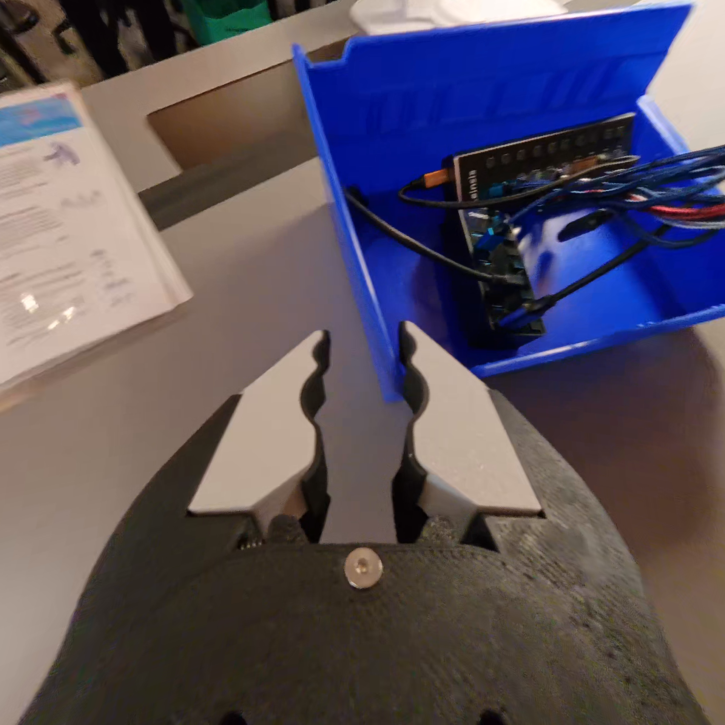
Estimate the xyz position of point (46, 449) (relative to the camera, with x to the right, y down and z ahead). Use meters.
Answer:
(-0.206, 0.057, 0.199)

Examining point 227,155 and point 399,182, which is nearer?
point 399,182

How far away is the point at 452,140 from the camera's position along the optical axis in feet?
0.75

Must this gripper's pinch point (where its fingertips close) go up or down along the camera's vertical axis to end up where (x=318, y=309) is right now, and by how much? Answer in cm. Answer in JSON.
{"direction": "up", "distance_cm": 2.6}

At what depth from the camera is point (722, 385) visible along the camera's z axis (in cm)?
23.4

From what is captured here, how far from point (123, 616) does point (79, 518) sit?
0.668ft

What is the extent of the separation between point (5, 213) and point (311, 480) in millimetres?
362

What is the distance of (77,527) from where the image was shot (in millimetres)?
186

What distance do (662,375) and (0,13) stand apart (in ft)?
10.13

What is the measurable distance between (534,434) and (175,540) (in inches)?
3.35

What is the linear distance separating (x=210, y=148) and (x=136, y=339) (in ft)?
0.63

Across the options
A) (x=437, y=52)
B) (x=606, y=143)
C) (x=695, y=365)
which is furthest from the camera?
(x=695, y=365)

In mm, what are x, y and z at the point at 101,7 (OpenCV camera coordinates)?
(-1234, -1676, 1437)

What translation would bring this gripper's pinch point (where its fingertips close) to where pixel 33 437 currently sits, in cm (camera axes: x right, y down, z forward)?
(-21.7, 6.5, 4.8)

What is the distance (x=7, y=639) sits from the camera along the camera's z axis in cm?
16.9

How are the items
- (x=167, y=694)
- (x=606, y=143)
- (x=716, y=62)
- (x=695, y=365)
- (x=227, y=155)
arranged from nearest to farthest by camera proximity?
(x=167, y=694) < (x=606, y=143) < (x=695, y=365) < (x=227, y=155) < (x=716, y=62)

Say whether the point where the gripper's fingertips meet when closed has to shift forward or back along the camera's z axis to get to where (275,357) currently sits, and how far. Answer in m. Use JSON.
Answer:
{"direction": "forward", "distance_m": 0.072}

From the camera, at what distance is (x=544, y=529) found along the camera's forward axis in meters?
0.06

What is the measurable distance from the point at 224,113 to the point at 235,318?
222 millimetres

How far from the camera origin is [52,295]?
22.8 centimetres

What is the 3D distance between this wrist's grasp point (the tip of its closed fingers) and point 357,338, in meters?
0.08

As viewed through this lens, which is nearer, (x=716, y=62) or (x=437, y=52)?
(x=437, y=52)

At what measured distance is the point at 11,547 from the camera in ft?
0.60

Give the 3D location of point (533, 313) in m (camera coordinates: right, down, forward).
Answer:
(0.100, -0.029, 0.177)

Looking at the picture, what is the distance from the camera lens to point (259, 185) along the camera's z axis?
272 millimetres

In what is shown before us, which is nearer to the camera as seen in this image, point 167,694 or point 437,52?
point 167,694

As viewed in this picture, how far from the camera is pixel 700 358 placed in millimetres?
240
